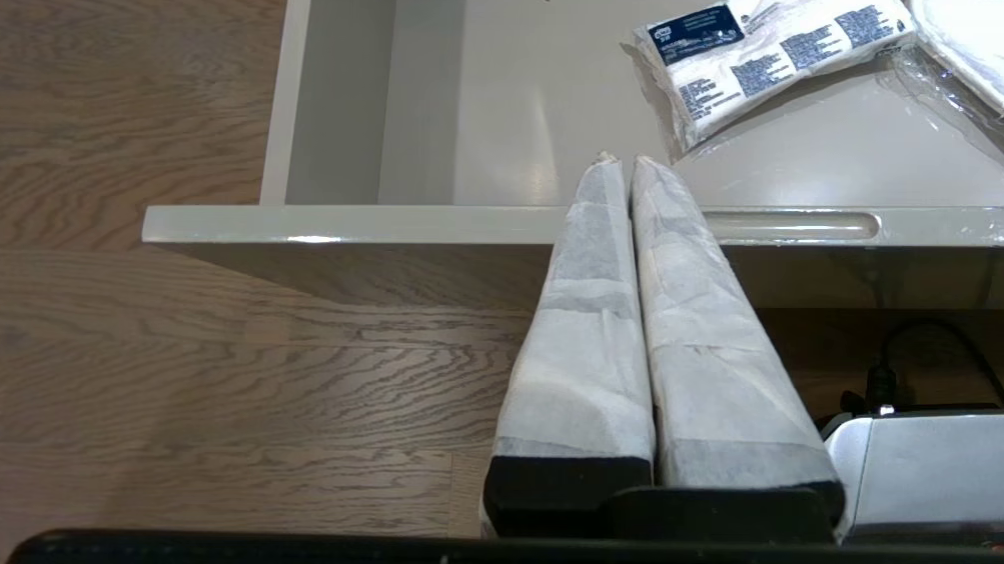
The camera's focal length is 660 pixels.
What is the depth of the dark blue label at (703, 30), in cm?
54.7
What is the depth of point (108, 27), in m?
1.06
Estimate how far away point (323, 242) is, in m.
0.31
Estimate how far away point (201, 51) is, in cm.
103.9
